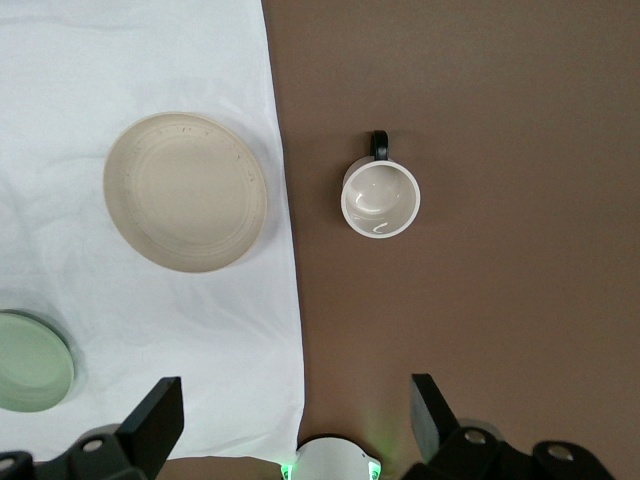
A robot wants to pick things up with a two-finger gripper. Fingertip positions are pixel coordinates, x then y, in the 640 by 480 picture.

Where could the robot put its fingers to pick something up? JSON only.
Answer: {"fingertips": [[384, 181], [420, 158]]}

